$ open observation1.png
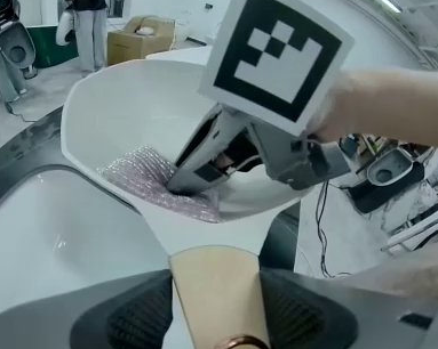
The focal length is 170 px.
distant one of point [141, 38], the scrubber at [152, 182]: point [141, 38]
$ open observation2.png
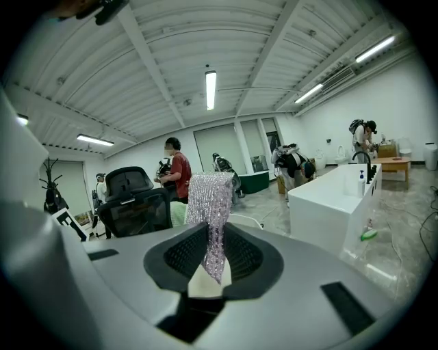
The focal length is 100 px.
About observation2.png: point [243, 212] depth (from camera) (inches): 80
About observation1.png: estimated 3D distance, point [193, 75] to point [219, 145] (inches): 9
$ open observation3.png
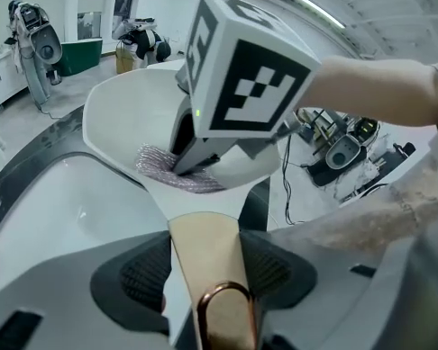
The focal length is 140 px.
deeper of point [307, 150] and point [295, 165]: point [307, 150]
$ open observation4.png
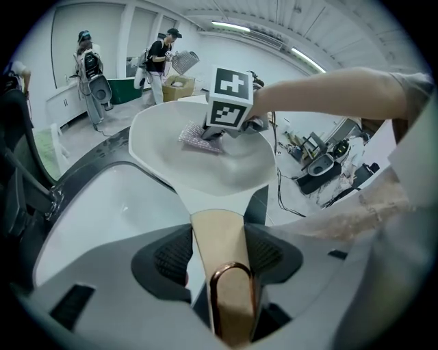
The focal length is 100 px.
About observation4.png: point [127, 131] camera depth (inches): 10
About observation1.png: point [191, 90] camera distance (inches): 12
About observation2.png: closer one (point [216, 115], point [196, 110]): point [196, 110]
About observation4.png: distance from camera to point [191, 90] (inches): 84
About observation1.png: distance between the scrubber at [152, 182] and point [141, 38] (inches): 94
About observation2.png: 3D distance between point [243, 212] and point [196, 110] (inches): 118
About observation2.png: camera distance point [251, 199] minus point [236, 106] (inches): -21
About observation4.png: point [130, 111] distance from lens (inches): 58
